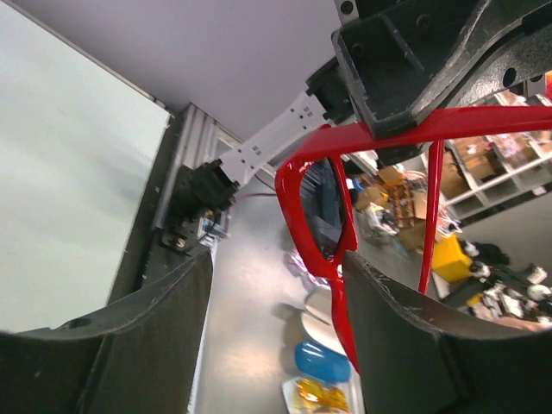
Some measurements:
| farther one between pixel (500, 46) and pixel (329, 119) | pixel (329, 119) |
